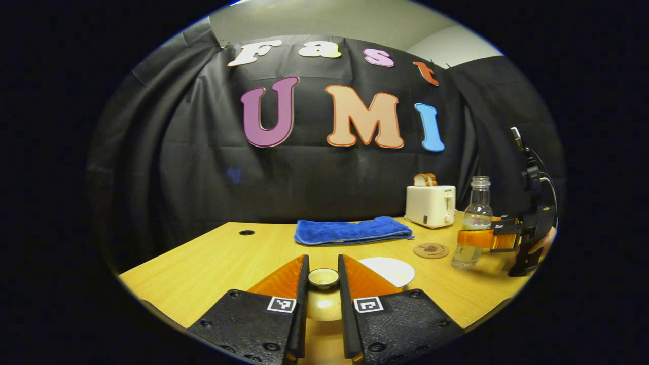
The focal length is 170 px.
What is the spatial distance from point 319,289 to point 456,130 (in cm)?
102.2

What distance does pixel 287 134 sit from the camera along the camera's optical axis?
548 mm

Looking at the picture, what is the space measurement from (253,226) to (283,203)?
161 millimetres

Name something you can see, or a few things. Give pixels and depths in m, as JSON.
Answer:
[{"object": "lid", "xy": [323, 278], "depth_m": 0.114}]

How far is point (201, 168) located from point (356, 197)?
0.65m

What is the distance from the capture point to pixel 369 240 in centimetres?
39.5

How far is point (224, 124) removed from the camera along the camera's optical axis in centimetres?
54.4

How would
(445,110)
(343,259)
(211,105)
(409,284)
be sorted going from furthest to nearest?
1. (445,110)
2. (211,105)
3. (409,284)
4. (343,259)

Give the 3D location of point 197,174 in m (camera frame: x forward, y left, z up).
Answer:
(0.521, 0.511, 0.051)

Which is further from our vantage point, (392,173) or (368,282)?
(392,173)

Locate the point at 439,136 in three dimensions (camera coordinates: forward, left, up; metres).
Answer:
(0.638, -0.592, 0.283)

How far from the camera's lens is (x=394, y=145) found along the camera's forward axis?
2.044 feet

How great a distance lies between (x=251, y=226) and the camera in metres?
0.56

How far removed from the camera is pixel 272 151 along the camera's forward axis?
23.68 inches

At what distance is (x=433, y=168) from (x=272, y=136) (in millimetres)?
736

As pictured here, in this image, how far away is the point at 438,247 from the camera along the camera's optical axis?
0.968 ft

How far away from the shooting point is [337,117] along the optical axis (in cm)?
60.9
